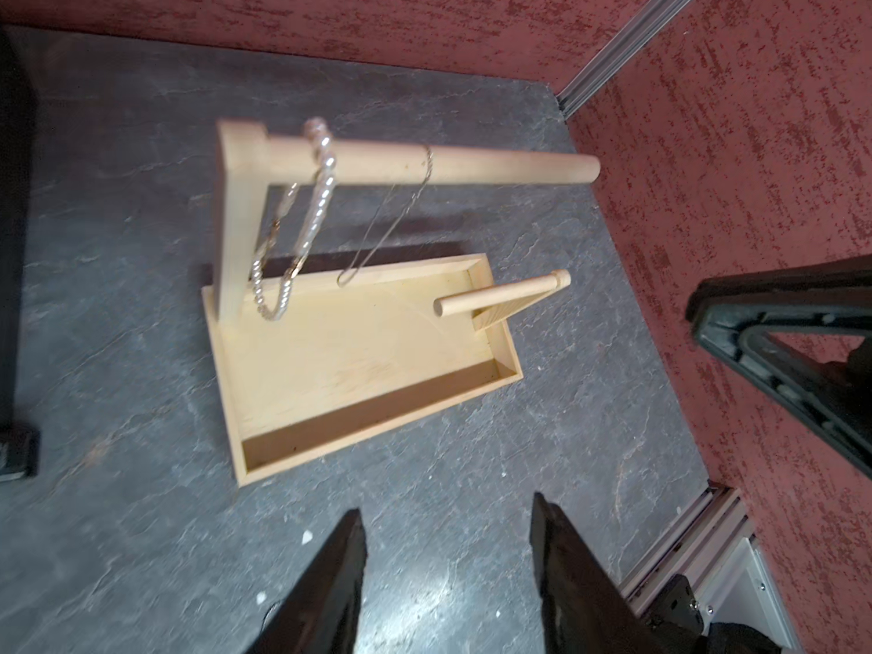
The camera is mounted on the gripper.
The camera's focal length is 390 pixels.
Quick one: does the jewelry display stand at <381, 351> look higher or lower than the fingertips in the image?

Higher.

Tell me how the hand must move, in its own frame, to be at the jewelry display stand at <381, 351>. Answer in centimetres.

Left: 7.5 centimetres, down: 14.3 centimetres, forward: 29.0 centimetres.

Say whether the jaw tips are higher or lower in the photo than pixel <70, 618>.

Higher.

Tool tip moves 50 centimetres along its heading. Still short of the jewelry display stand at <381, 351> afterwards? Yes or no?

No.

